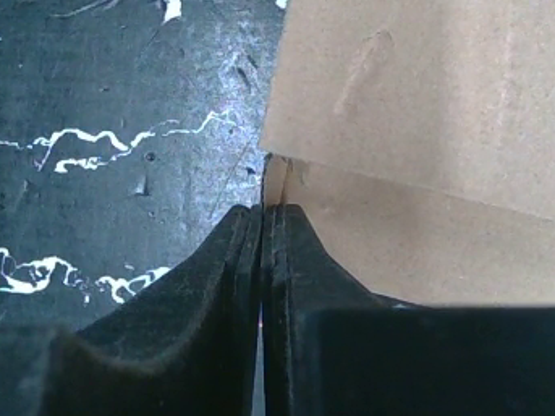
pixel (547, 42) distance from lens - 115 millimetres.
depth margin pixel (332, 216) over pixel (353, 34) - 25 millimetres.
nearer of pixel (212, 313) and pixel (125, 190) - Pixel (212, 313).
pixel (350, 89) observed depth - 124 millimetres.
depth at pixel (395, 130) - 124 millimetres.
